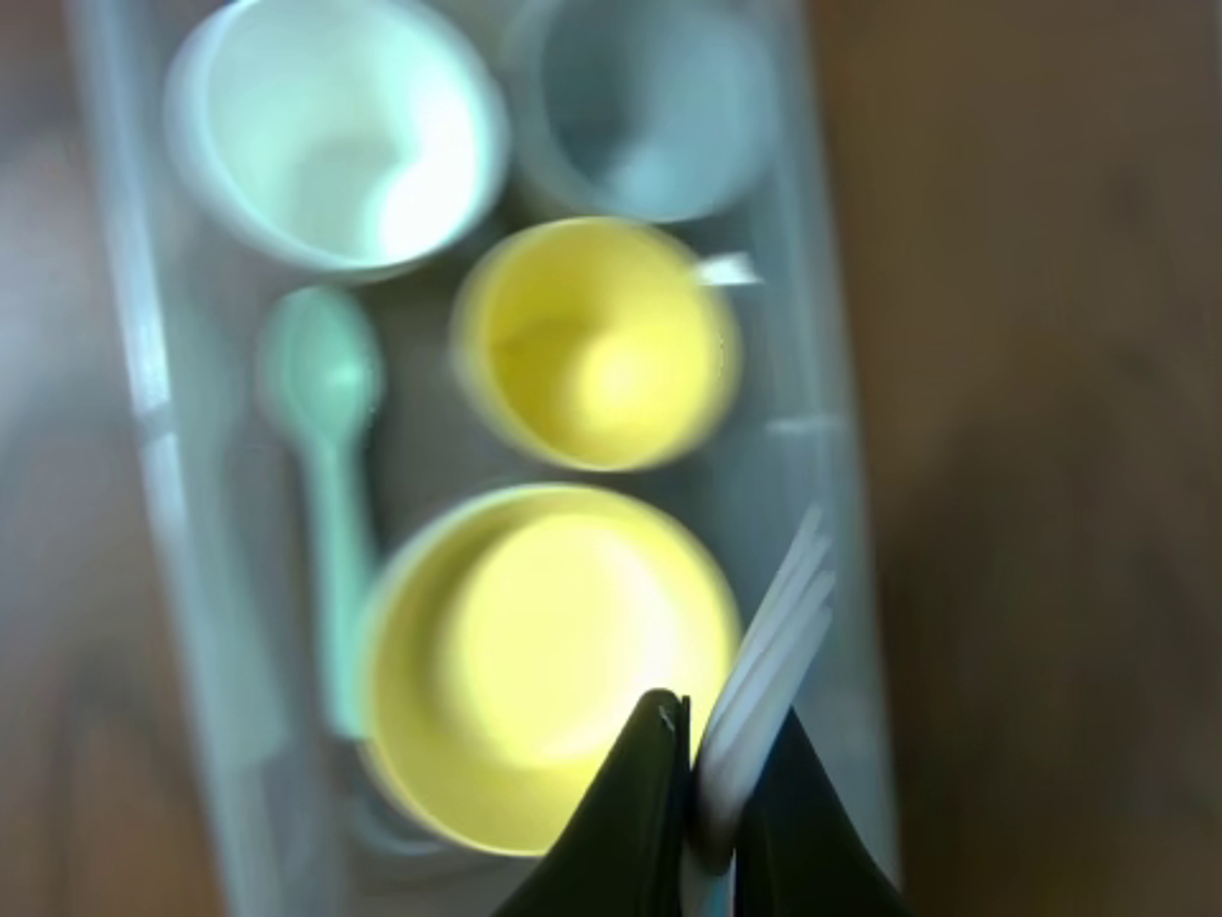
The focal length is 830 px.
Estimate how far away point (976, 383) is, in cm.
39.5
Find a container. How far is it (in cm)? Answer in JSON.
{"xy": [319, 852], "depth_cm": 29.6}
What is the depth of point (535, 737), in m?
0.290
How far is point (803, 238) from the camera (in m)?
0.364
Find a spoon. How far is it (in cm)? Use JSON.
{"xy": [319, 355], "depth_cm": 29.7}
